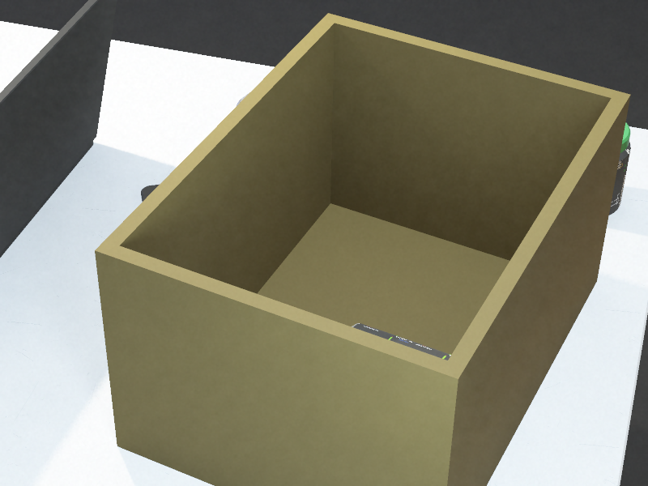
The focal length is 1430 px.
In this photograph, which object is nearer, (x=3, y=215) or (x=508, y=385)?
(x=508, y=385)

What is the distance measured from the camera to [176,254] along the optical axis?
1.19 metres

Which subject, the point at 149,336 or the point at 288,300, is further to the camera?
the point at 288,300

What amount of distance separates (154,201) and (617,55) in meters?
1.99

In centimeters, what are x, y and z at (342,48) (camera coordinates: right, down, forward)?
(1.7, -18.6, 136.7)

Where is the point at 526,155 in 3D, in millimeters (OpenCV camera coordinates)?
(190, -82, 1341)

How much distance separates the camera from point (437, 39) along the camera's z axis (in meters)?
2.99

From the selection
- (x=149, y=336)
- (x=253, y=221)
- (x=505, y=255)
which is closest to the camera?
(x=149, y=336)

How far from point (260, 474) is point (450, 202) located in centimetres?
38.7

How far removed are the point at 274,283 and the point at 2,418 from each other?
0.30 m

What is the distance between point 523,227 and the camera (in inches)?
54.81

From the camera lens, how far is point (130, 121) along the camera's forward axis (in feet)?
5.27

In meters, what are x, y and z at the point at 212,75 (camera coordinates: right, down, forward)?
(-0.131, -0.197, 1.682)

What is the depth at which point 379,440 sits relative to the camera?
3.498 feet

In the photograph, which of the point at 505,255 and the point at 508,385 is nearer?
the point at 508,385

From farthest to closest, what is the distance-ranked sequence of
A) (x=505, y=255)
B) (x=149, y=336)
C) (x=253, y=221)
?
1. (x=505, y=255)
2. (x=253, y=221)
3. (x=149, y=336)

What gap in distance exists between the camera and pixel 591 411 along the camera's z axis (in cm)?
127.1

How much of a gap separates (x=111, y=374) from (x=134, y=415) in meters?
0.04

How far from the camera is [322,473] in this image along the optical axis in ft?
3.68

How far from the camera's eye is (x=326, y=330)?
1025 millimetres

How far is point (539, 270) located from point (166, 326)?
297mm

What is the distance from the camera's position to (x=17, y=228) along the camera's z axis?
1.43 metres

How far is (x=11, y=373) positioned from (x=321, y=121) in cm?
38.3
